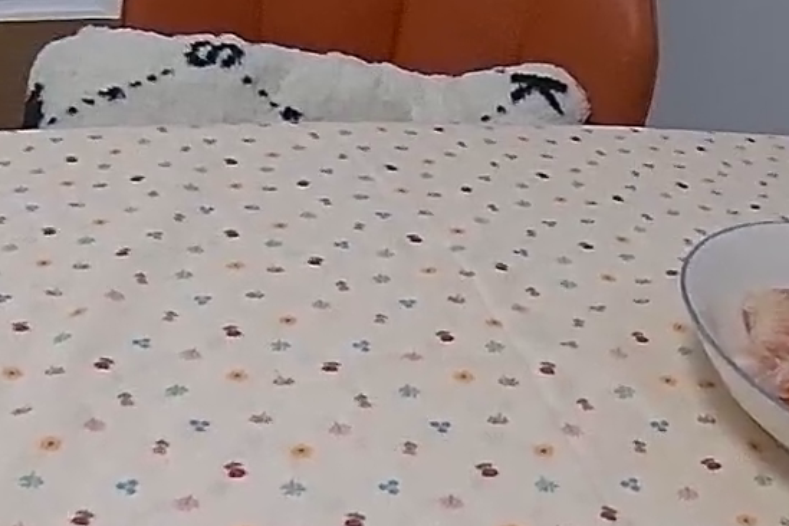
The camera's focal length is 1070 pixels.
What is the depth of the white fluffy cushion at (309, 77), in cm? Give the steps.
Physical size ≈ 46.1 cm
Opposite edges: (29, 77), (572, 77)
Size in pixels = 572 - 29 = 543 px
Distance = focal length * physical size / size in pixels = 1070 * 46.1 / 543 = 90.8 cm
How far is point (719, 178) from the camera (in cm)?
63.7
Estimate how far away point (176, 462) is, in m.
0.363
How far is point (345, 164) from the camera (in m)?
0.588
